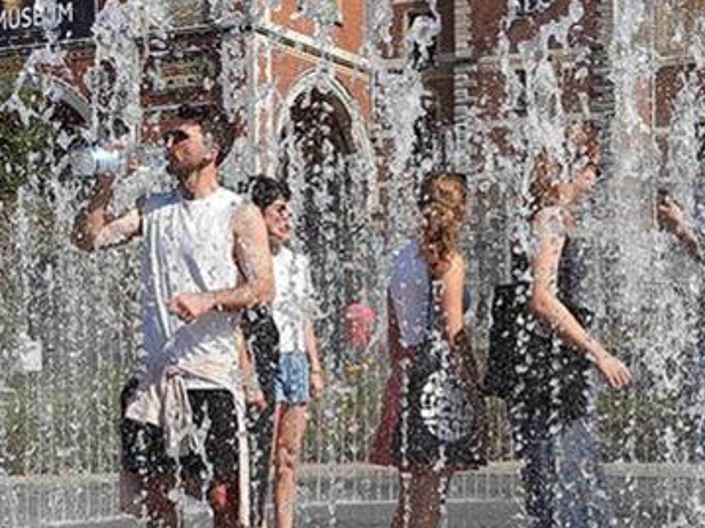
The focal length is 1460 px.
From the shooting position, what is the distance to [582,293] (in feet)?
14.7

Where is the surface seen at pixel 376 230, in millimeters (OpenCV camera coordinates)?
(433, -599, 26567)

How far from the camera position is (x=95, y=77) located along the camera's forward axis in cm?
2997

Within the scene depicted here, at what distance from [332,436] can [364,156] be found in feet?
76.9

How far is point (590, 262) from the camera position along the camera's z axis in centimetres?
466

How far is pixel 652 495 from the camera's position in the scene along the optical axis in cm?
852

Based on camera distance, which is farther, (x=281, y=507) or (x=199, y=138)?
(x=281, y=507)

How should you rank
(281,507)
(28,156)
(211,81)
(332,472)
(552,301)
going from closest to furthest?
(552,301), (281,507), (332,472), (28,156), (211,81)

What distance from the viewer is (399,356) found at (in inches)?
184

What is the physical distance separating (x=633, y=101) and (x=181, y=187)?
29.6m

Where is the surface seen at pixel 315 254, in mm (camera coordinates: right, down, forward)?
(-606, -155, 24005)

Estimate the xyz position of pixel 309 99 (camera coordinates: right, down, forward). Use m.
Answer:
(-0.94, -3.60, 32.27)

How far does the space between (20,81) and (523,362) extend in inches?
1030

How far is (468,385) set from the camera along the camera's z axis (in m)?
4.49

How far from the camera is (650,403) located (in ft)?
38.8

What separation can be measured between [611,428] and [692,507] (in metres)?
2.66

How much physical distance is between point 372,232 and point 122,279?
793 cm

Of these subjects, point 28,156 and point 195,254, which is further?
point 28,156

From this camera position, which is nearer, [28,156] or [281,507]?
[281,507]

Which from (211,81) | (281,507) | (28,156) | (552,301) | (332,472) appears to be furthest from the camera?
(211,81)

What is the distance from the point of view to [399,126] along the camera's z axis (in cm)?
3514

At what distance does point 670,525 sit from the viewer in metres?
7.35

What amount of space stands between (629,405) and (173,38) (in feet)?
69.8
